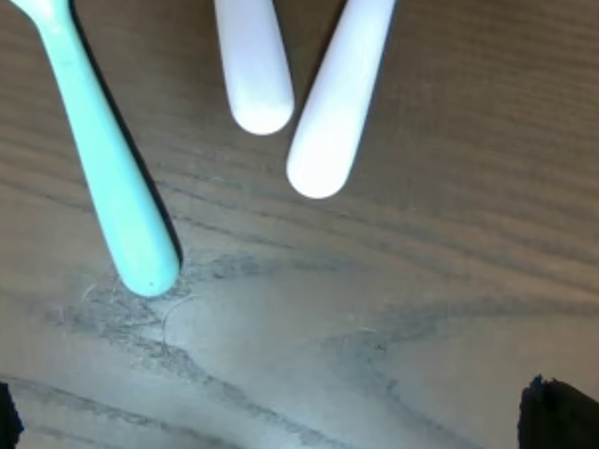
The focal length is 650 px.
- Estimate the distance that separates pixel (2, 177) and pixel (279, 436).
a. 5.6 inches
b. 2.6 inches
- a
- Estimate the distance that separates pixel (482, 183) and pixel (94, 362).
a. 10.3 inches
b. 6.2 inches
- b
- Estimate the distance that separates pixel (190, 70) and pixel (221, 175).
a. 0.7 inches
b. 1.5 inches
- b
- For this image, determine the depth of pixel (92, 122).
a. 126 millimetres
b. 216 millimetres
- b
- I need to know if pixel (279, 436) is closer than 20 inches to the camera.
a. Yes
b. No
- a
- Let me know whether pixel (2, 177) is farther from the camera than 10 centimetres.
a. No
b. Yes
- b
